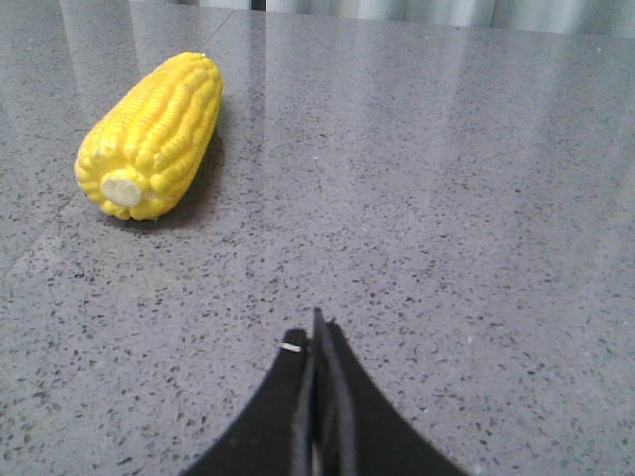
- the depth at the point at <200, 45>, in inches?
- That's 20.0 in.
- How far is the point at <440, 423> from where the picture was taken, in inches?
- Depth: 6.7 in.
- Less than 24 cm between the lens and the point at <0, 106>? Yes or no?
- No
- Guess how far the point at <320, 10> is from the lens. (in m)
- It's about 0.658 m away.
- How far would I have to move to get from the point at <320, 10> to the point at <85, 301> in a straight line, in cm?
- Just about 56.0 cm.
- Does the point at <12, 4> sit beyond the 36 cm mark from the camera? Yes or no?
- Yes
